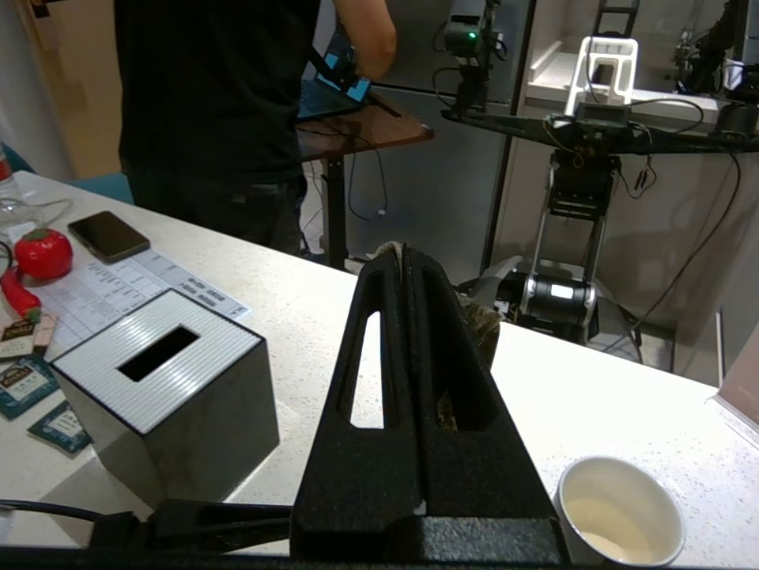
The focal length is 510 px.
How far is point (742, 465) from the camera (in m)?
0.51
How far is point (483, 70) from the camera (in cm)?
129.7
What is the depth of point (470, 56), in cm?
117.1
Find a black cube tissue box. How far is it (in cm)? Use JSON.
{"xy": [165, 382], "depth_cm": 42.1}
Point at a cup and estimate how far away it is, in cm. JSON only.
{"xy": [622, 523], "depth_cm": 40.5}
